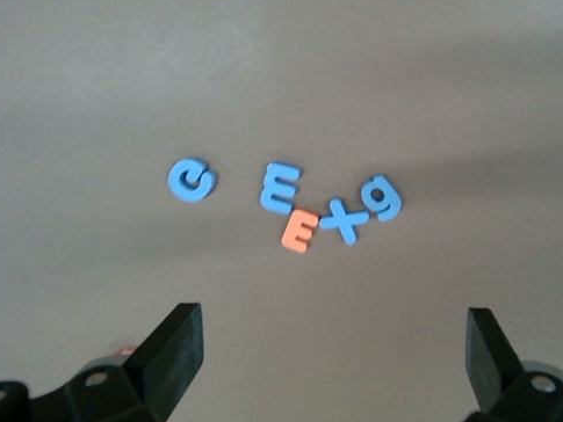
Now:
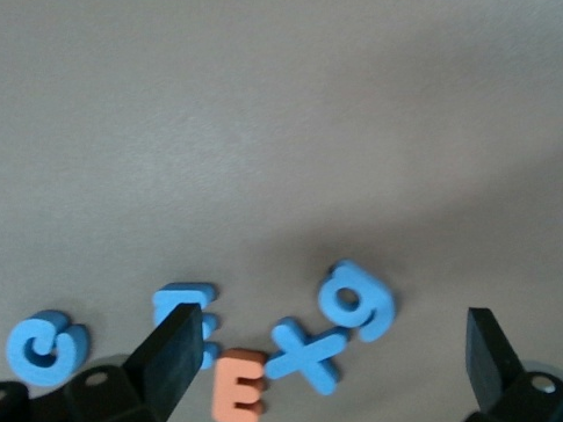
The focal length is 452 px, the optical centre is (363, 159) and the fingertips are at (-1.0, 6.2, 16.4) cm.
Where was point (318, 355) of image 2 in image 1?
[352, 222]
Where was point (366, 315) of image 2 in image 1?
[384, 206]
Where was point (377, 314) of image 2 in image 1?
[391, 207]
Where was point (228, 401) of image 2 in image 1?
[293, 234]
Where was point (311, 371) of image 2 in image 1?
[345, 229]
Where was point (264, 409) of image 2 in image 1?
[311, 244]
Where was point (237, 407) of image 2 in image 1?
[297, 239]
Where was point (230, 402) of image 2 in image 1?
[294, 235]
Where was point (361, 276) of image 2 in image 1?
[388, 184]
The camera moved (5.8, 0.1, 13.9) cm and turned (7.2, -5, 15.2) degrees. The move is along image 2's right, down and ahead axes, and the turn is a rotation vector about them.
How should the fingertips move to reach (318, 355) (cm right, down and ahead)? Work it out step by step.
Match in image 1: (352, 222)
Lens distortion: small
With the camera's turn undone = (352, 222) rotated by (-7.2, 5, -15.2) degrees = (416, 276)
Disparity in x = 416 - 318 = 98 px
Pixels from centre = 416 - 363 = 53 px
Depth = (focal length × move right - pixels from centre × move ahead) / disparity = (452 × 5.8 - 53 × 13.9) / 98 = (2621.6 - 736.7) / 98 = 1884.9 / 98 = 19.2 cm
Right of the camera = (x - centre x) × depth / focal length = (318 - 363) × 19.2 / 452 = -1.9 cm
Down from the camera = (y - centre y) × depth / focal length = (355 - 159) × 19.2 / 452 = 8.3 cm
From the fingertips = (right, down, depth) - fingertips = (-1.9, 8.3, 19.2) - (-1.0, 6.2, 16.4) = (-0.9, 2.1, 2.8) cm
Would the fingertips close on that exact spot? no
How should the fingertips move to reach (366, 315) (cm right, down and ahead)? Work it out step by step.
Match in image 1: (384, 206)
Lens distortion: small
With the camera's turn undone = (384, 206) rotated by (-7.2, 5, -15.2) degrees = (444, 252)
Disparity in x = 444 - 366 = 78 px
Pixels from centre = 444 - 363 = 81 px
Depth = (focal length × move right - pixels from centre × move ahead) / disparity = (452 × 5.8 - 81 × 13.9) / 78 = (2621.6 - 1125.9) / 78 = 1495.7 / 78 = 19.2 cm
Right of the camera = (x - centre x) × depth / focal length = (366 - 363) × 19.2 / 452 = 0.1 cm
Down from the camera = (y - centre y) × depth / focal length = (315 - 159) × 19.2 / 452 = 6.6 cm
From the fingertips = (right, down, depth) - fingertips = (0.1, 6.6, 19.2) - (-1.0, 6.2, 16.4) = (1.1, 0.4, 2.8) cm
Would the fingertips close on that exact spot? no
